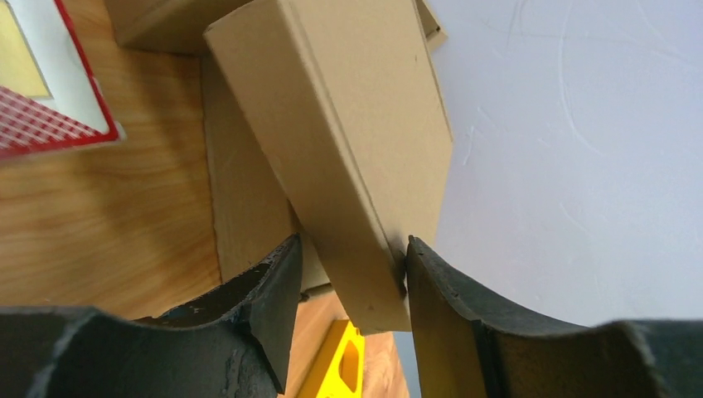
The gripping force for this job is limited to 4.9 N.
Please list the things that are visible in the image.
Gripper fingers, cardboard boxes, yellow object, red and white item, wooden surface
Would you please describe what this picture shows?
A two-fingered gripper is at a brown cardboard box above a wooden surface, with a yellow object, a red and white item and a pale surface also in view.
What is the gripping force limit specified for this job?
4.9 N
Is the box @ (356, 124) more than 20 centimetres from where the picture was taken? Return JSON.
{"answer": false}
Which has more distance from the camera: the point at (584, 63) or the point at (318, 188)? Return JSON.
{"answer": "point at (584, 63)"}
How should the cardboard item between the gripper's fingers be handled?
It should be held firmly but gently, so that the cardboard is not crushed.
